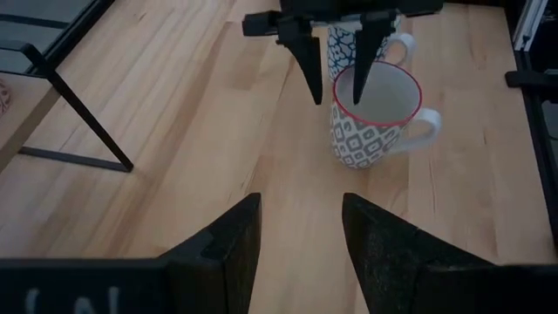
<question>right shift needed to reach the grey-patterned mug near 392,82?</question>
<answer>Yes.</answer>
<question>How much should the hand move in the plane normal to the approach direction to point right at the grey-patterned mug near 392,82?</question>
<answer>0.11 m right, then 0.03 m up.</answer>
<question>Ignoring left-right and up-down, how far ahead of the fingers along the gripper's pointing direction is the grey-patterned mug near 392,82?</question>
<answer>About 0.21 m.</answer>
